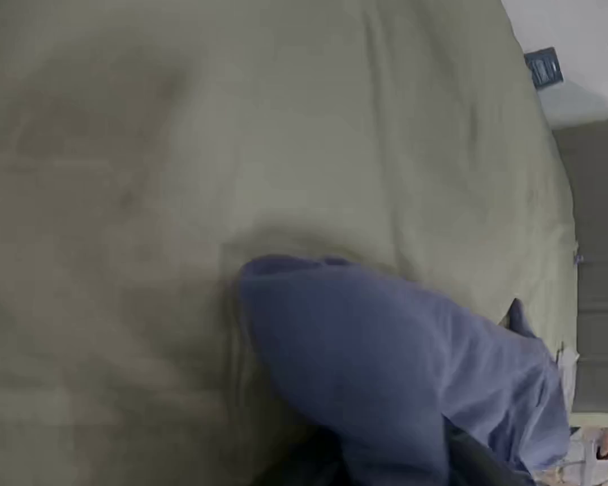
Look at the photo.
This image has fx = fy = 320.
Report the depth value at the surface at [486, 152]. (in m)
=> About 0.238 m from the camera.
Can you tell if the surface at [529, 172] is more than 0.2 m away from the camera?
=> Yes
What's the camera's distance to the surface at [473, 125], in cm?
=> Close to 22.4 cm.
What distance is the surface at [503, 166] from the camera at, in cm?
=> Depth: 27.7 cm.
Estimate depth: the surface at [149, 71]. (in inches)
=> It's about 2.7 in away.
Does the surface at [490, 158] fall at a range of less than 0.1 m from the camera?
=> No
